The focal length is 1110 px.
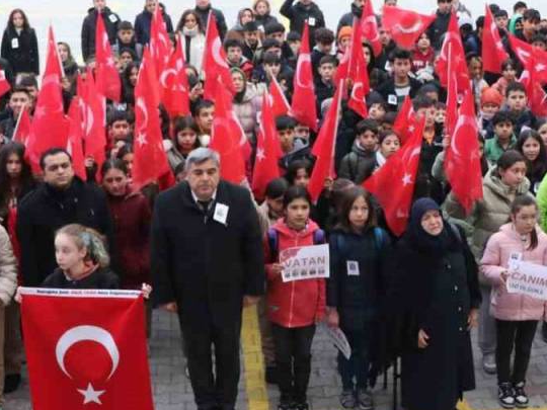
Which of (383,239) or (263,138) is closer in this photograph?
(383,239)

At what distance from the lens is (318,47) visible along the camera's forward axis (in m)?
12.7

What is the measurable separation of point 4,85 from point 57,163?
445 cm

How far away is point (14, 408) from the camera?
282 inches

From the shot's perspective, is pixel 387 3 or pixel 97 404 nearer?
pixel 97 404

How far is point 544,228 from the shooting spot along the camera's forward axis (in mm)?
7642

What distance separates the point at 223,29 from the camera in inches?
625

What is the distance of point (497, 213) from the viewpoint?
7499 millimetres

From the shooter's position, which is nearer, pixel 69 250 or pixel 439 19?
pixel 69 250

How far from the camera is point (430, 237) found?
6.23 metres

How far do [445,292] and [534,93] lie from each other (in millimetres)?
5179

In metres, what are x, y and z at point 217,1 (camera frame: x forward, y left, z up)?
(27.96, 1.42, 5.16)

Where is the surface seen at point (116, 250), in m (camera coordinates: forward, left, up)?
(7.36, 1.03, -0.30)

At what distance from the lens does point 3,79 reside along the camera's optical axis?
1106 cm

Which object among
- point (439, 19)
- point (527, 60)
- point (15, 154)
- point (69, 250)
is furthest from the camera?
point (439, 19)

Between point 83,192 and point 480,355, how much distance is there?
308 centimetres

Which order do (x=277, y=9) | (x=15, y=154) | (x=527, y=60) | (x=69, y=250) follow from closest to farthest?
(x=69, y=250)
(x=15, y=154)
(x=527, y=60)
(x=277, y=9)

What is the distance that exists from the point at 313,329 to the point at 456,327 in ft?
3.05

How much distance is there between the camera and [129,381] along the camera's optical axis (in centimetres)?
605

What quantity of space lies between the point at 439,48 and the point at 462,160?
6370mm

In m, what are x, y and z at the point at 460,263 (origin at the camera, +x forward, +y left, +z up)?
(6.41, -1.08, -0.34)

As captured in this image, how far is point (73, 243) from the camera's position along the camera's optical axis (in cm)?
597

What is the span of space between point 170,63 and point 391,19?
11.9ft
